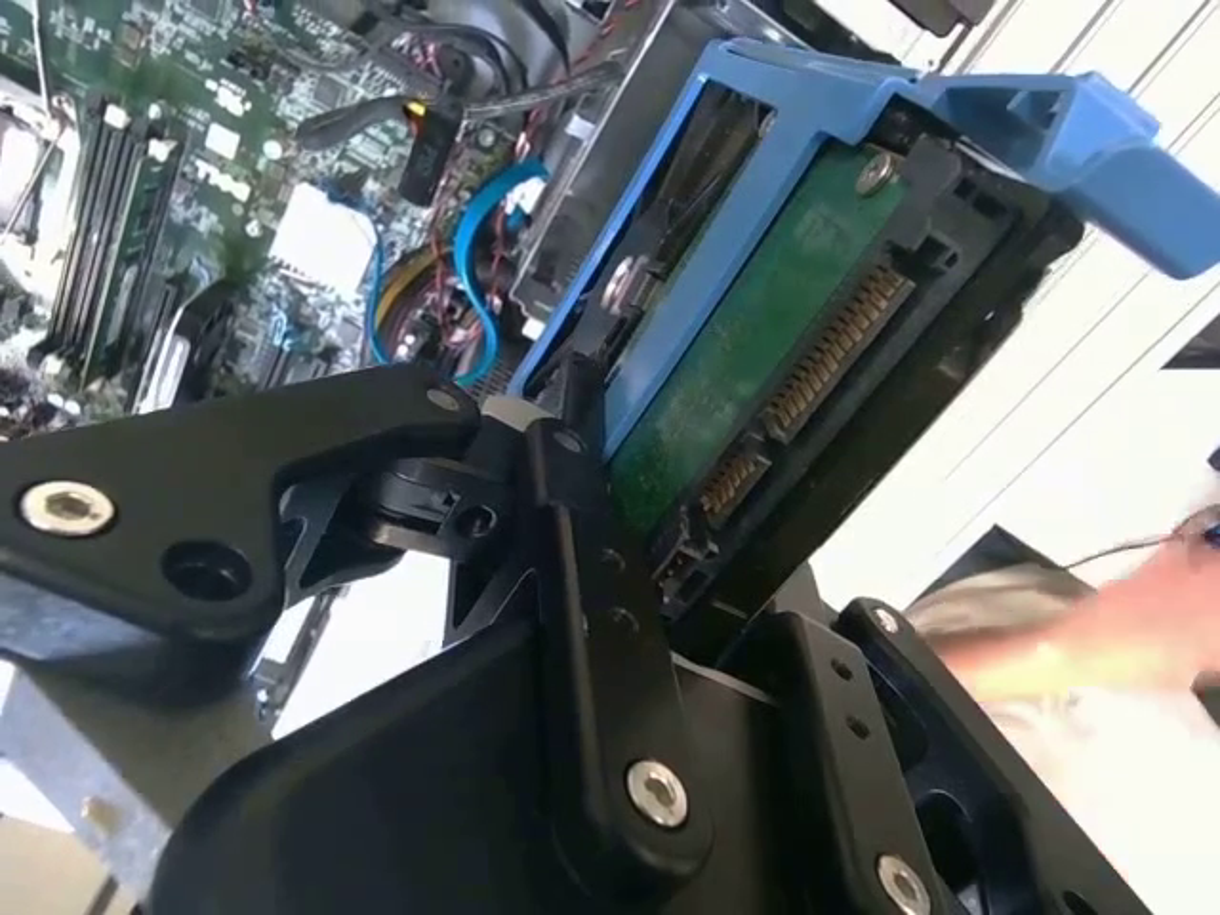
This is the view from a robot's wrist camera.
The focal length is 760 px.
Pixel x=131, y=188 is 1.9 cm above the table.
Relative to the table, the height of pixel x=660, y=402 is 27.7 cm.
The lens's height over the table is 38.7 cm.
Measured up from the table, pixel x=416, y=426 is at 29.8 cm.
